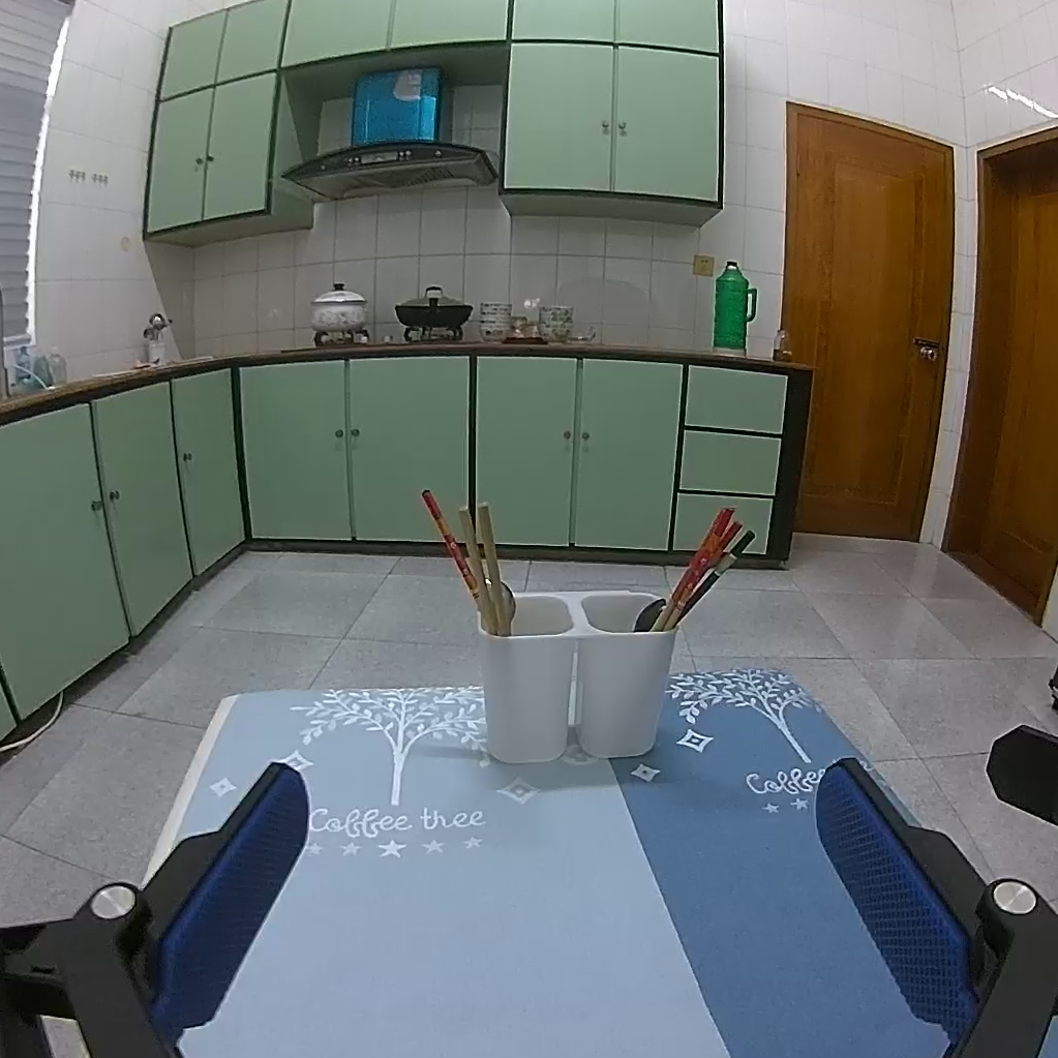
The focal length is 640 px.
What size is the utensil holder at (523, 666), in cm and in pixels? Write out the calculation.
Physical size ≈ 13.7 cm
Edges: (527, 595), (527, 762)
Size in pixels = 762 - 595 = 167 px
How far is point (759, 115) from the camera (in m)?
2.113
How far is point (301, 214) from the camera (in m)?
2.216
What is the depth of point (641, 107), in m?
1.782
